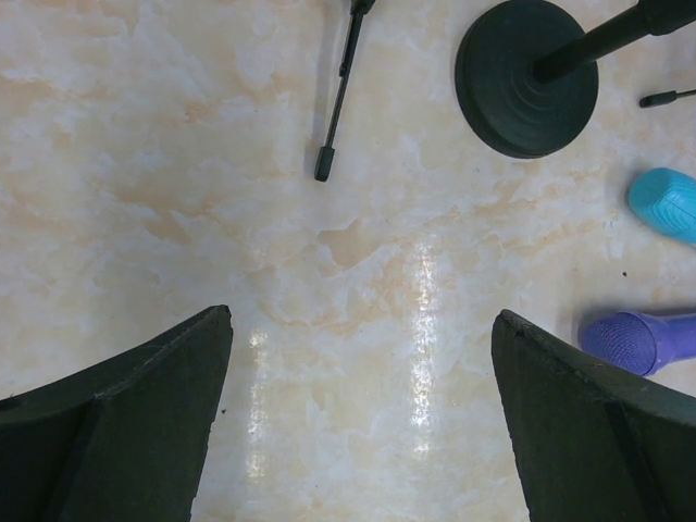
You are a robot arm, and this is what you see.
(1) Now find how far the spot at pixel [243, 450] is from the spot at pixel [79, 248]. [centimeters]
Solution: 15.8
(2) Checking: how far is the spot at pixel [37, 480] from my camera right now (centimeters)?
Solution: 6.2
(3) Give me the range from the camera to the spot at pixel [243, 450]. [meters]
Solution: 0.300
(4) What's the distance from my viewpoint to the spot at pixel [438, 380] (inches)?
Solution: 13.0
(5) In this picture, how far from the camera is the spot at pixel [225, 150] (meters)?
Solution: 0.289
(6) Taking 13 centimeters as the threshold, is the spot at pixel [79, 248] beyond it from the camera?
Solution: yes
